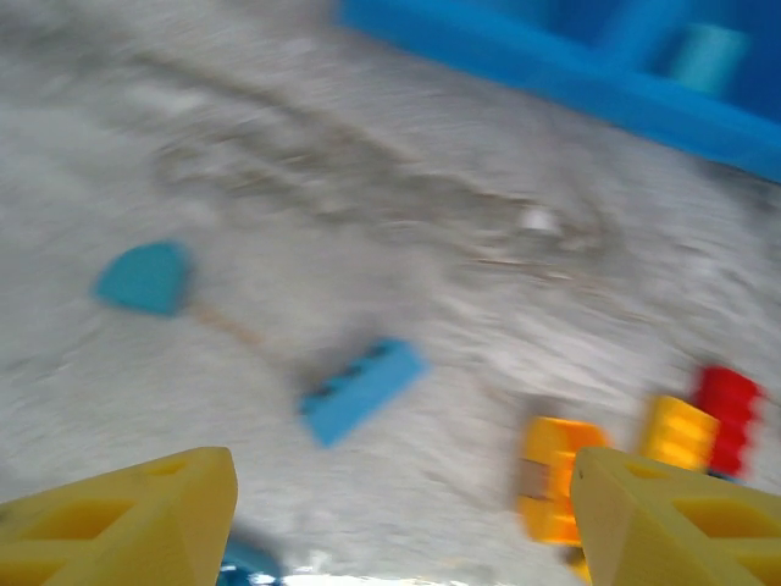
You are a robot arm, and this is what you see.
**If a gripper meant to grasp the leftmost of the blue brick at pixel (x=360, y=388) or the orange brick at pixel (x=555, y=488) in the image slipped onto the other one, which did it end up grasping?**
the orange brick

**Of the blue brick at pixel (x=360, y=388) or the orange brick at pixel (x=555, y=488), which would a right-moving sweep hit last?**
the orange brick

